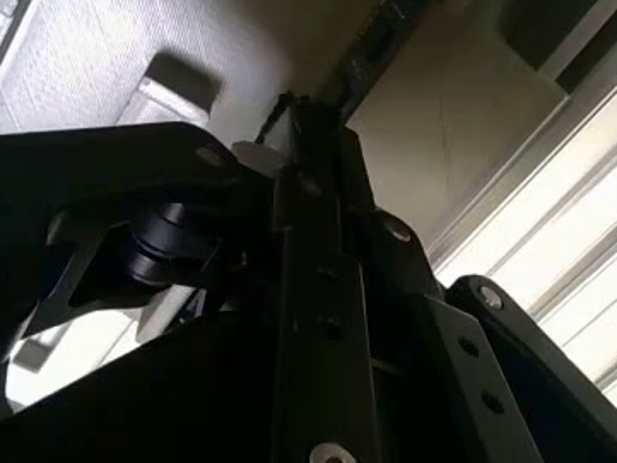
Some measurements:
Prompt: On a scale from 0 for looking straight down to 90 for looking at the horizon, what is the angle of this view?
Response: Approx. 33 deg.

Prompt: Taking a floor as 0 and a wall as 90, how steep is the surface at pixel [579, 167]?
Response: Approx. 1 deg.

